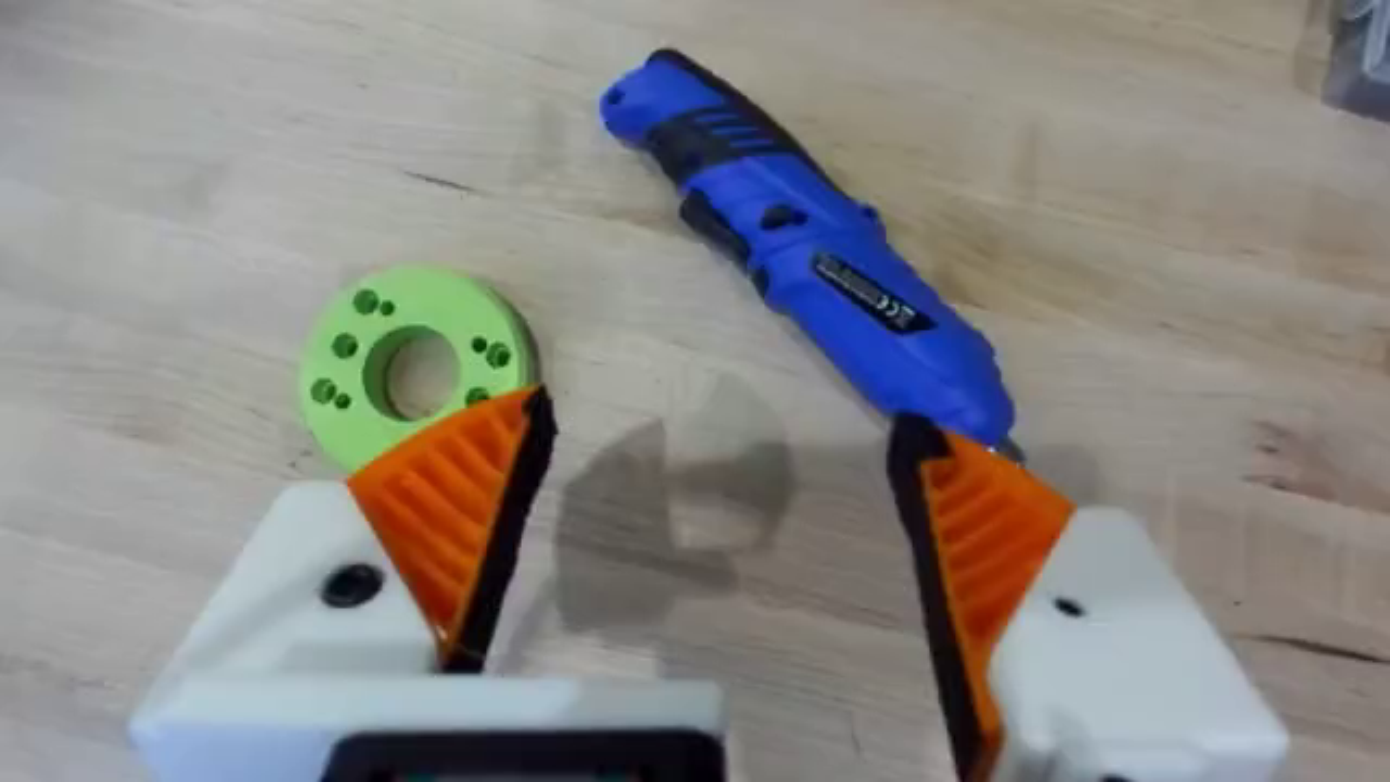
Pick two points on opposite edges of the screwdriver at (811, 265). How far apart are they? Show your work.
Real size: about 5.3 cm
Endpoints: (771, 306), (869, 208)
Size in the image = sqrt((869 - 771)^2 + (306 - 208)^2) = 139 px
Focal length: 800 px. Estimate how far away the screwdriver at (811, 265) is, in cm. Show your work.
Distance from the camera = focal length * real size / size in the image = 800 * 5.3 / 139 = 30.5 cm
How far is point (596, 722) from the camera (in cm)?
11.1
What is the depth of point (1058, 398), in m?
0.326
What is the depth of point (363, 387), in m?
0.307
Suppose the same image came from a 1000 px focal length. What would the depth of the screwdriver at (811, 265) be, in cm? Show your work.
Distance from the camera = focal length * real size / size in the image = 1000 * 5.3 / 139 = 38.1 cm
